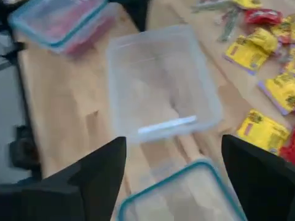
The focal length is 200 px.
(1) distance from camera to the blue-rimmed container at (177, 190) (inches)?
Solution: 12.7
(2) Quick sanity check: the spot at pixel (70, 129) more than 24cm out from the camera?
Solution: yes
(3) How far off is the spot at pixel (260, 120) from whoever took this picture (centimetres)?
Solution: 34.5
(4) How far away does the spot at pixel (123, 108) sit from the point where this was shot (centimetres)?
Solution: 41.0
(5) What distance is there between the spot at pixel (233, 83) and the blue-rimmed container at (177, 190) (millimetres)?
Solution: 237
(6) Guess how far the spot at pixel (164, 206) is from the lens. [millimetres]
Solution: 314
